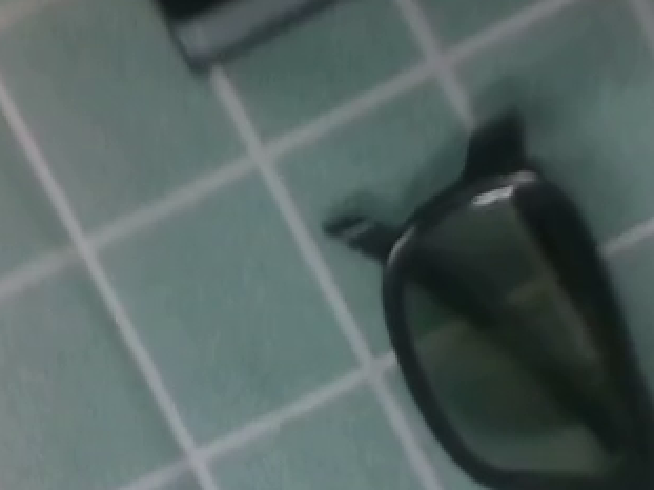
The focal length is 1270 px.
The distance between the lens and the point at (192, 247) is 280 mm.
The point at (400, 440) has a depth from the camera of 272 mm.
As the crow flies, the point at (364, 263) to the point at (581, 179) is 50 mm.
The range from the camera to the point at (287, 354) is 276 mm.
